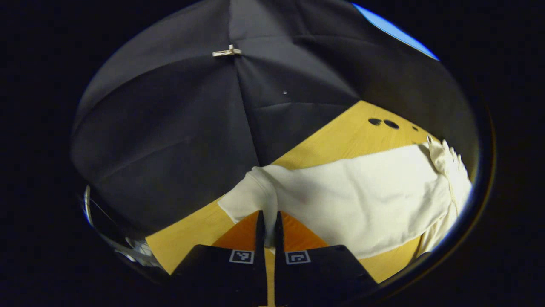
- What distance separates the spot at (371, 157) from the camera in inches?
- 8.2 inches
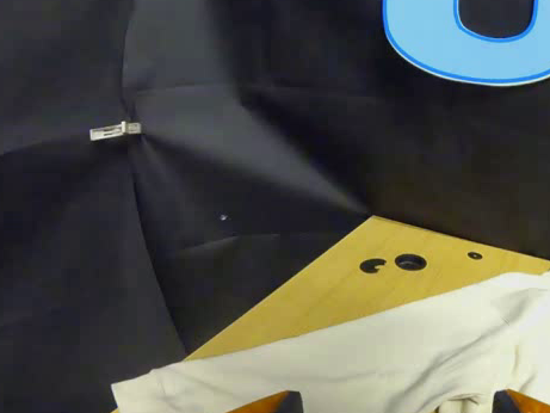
- What distance separates the spot at (249, 193) from the camera in inches?
- 31.4 inches
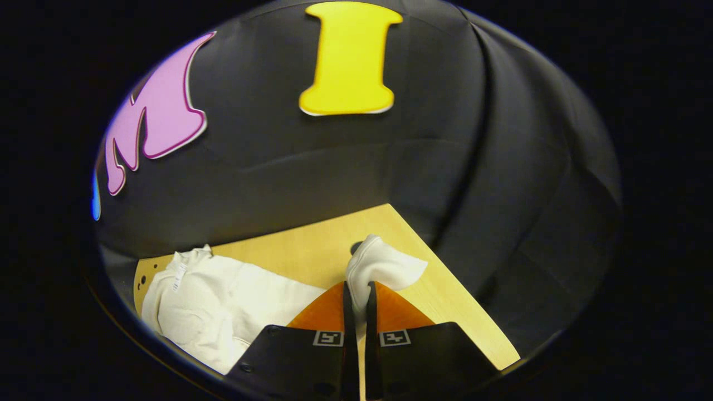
- What distance separates the spot at (222, 183) from the camera in inches?
- 10.7 inches
